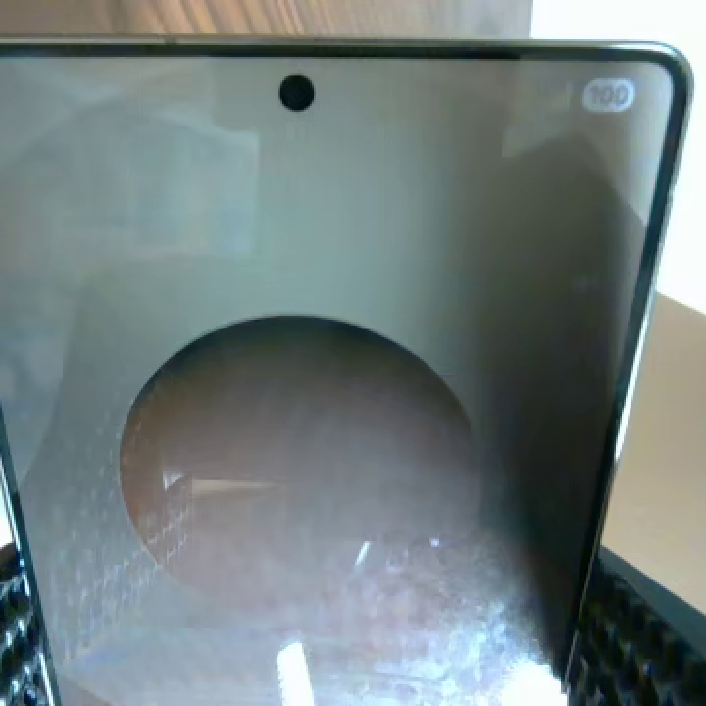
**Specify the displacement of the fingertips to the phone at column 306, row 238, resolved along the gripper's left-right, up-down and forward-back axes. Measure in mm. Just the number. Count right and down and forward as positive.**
[0, -52, 1]

